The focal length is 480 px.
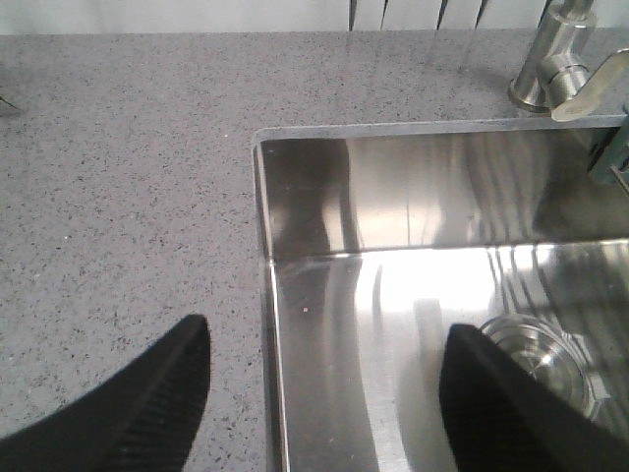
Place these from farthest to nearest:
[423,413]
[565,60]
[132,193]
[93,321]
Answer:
[423,413] > [565,60] > [132,193] > [93,321]

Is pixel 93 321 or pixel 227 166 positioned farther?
pixel 227 166

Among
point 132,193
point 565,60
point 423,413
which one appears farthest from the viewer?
point 423,413

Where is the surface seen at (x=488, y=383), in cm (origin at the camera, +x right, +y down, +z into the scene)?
(3.6, 3.3, 9.4)

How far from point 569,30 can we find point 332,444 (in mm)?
429

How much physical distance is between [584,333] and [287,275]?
339 mm

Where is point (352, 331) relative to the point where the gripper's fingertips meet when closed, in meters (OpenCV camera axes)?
(0.056, 0.100, 0.411)

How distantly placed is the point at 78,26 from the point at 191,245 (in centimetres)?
32.1

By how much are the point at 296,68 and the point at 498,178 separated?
0.246 metres

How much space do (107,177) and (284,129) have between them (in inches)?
6.29

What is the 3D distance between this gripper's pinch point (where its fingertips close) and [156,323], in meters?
0.224

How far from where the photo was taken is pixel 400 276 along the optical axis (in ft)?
1.895

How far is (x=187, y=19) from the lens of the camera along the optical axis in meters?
0.536

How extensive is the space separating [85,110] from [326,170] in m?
0.234

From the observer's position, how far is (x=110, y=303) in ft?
1.071

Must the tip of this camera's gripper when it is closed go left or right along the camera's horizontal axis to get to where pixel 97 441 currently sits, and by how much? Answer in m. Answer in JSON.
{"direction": "left", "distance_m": 0.027}

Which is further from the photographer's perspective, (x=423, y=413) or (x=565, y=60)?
(x=423, y=413)

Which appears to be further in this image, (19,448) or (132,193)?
(132,193)

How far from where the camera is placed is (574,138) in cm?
49.3

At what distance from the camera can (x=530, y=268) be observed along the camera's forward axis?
594 mm

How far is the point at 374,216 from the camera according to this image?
54.8 centimetres

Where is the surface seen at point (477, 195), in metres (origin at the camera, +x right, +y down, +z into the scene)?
(0.195, -0.020, 0.540)

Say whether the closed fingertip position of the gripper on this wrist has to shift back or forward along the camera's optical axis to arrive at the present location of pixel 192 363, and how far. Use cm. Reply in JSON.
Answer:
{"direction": "back", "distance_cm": 2.1}

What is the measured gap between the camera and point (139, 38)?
1.738 feet

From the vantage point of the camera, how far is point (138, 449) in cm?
7.0

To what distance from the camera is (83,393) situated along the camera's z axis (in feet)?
0.944

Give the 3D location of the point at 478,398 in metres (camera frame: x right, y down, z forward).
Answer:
(0.036, 0.037, 0.098)
